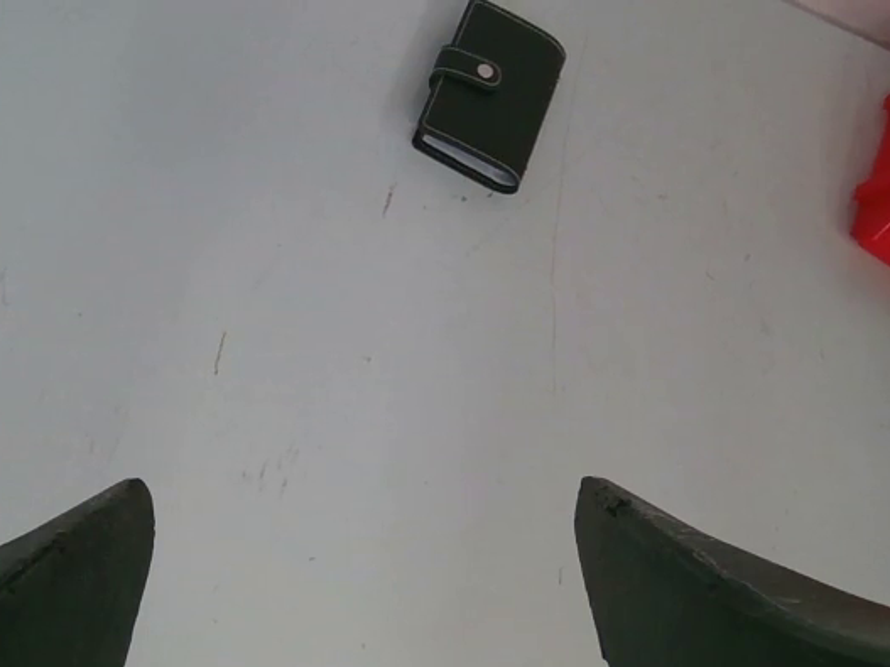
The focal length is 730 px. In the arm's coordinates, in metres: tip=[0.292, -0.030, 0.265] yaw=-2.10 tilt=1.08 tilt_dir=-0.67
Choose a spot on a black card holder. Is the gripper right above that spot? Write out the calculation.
Black card holder: pixel (502, 59)
Spot straight below the gripper: (242, 523)
Error right in the image ≈ 0.150 m
Error up in the image ≈ 0.287 m
Image right, in the arm's axes = (cos(yaw), sin(yaw)) = (cos(-2.10), sin(-2.10)) = (-0.505, -0.863)
Image up, in the arm's axes = (-sin(yaw), cos(yaw)) = (0.863, -0.505)
Move = error right · image right + error up · image up = 0.150 · (-0.505, -0.863) + 0.287 · (0.863, -0.505) = (0.172, -0.274) m
New position = tip + move = (0.292, -0.030) + (0.172, -0.274) = (0.464, -0.304) m
Distance to move = √(0.172² + (-0.274)²) = 0.324 m
Lined up (within 0.02 m)? 0.324 ≥ 0.02, so no
